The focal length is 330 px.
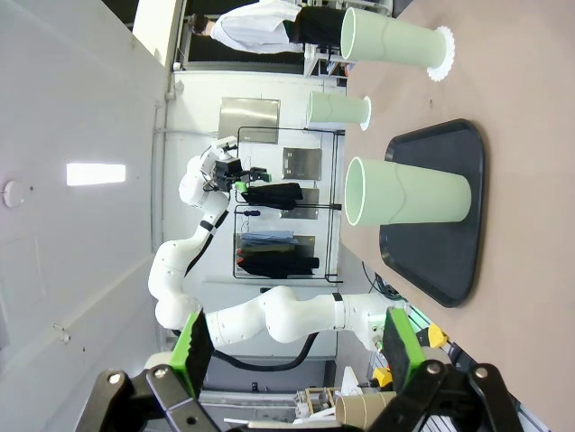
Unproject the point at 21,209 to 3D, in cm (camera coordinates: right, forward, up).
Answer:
(-168.4, 158.6, 5.5)

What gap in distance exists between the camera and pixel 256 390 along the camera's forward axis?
4.25 meters

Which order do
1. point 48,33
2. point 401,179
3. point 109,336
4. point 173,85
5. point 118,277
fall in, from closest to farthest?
point 401,179 < point 48,33 < point 109,336 < point 118,277 < point 173,85

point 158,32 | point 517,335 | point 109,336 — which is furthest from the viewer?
point 158,32

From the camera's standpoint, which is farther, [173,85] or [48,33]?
[173,85]

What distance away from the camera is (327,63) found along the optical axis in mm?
3369

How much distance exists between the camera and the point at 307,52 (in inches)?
114.02

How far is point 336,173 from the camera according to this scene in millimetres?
4160

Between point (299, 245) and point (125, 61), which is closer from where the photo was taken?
point (125, 61)

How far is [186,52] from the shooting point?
13.878 ft

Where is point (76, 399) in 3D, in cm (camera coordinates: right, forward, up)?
(-177.2, 201.6, -151.3)

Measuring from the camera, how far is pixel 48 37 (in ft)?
5.09

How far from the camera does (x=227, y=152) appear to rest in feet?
3.18

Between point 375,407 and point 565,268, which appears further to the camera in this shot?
point 375,407

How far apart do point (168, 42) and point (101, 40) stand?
1531 millimetres

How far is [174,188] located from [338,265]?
2396mm

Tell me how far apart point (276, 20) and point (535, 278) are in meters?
2.27

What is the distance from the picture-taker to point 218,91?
4.26m

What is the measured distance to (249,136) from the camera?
166.44 inches

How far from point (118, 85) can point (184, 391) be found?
134.73 inches

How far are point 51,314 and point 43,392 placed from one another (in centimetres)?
60.1

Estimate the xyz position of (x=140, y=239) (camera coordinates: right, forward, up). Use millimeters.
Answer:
(-1792, 3713, -283)

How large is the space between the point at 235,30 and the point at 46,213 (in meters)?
1.87
